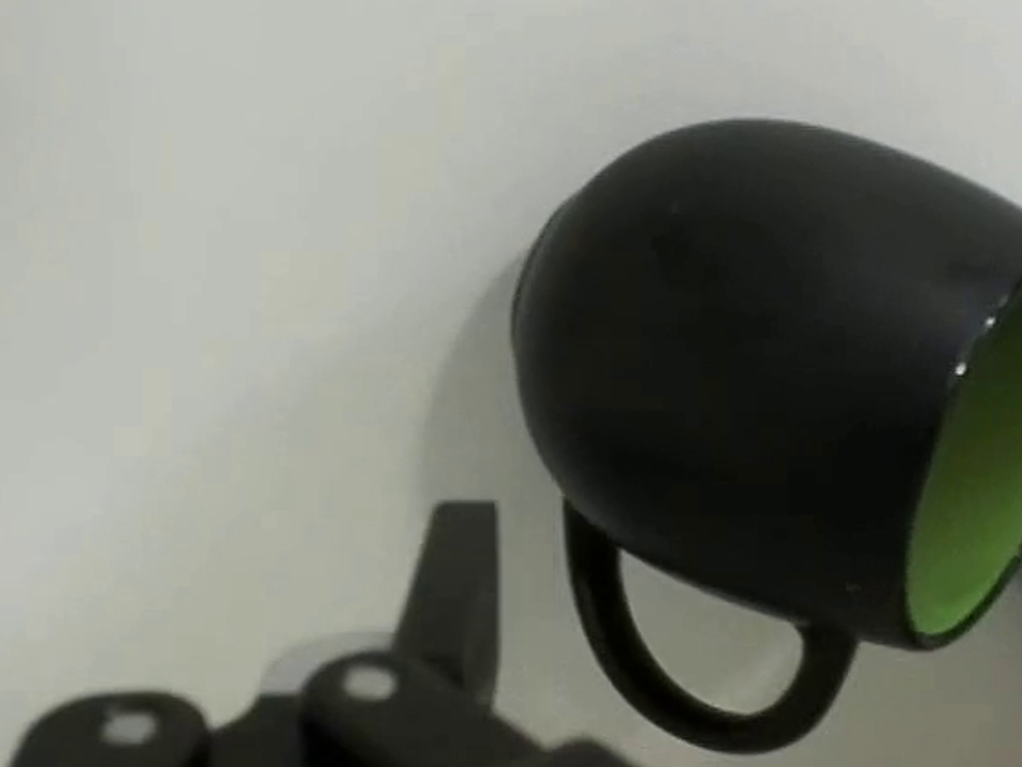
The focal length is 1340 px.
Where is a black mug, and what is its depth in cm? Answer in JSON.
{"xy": [806, 323], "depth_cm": 24.4}
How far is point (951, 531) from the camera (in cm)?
26.5
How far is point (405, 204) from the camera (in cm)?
33.6
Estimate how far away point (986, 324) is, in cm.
23.4
